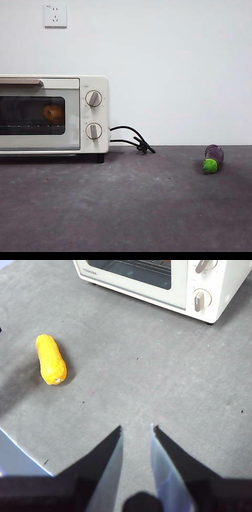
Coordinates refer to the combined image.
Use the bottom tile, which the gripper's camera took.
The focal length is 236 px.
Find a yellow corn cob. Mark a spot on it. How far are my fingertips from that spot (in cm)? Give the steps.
Where the fingertips would meet: at (139, 431), depth ≈ 13.4 cm
Yellow corn cob: at (50, 359), depth ≈ 44.5 cm
Forward = object depth − fingertip depth = 44.5 − 13.4 = 31.1 cm
Right of the fingertips ≈ -16.7 cm
Down from the fingertips ≈ -7.4 cm
Distance = √(forward² + right² + down²) = √(31.1² + (-16.7)² + (-7.4)²) = 36.1 cm
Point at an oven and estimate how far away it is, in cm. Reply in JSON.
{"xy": [214, 281], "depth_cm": 38.7}
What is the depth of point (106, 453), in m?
0.094
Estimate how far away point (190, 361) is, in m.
0.453
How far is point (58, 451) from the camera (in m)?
0.388
